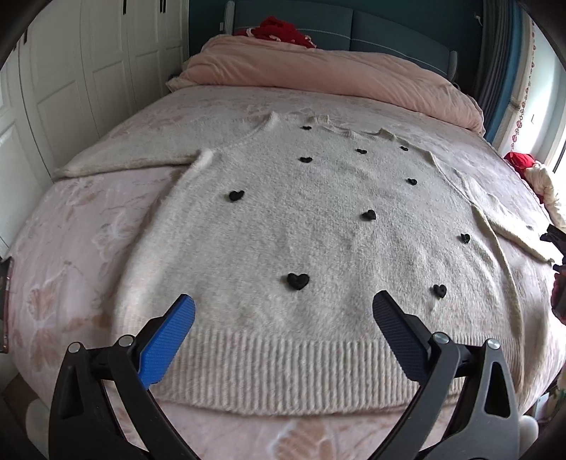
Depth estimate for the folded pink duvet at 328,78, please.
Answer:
69.6 centimetres
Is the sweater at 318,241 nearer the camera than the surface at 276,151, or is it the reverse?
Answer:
the sweater at 318,241
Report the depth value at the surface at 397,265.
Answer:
18.8 centimetres
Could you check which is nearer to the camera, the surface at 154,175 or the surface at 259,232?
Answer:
the surface at 259,232
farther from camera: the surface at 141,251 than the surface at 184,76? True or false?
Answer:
false
